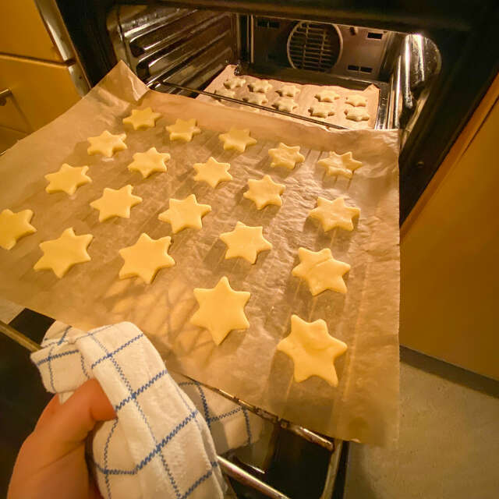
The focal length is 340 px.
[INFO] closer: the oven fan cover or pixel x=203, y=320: Pixel x=203, y=320.
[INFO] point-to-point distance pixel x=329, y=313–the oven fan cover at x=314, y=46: 78.0cm.
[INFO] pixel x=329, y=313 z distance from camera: 54.9cm.
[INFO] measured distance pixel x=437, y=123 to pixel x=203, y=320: 49.7cm.
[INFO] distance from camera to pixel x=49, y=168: 72.6cm.
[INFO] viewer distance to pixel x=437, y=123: 56.1cm.
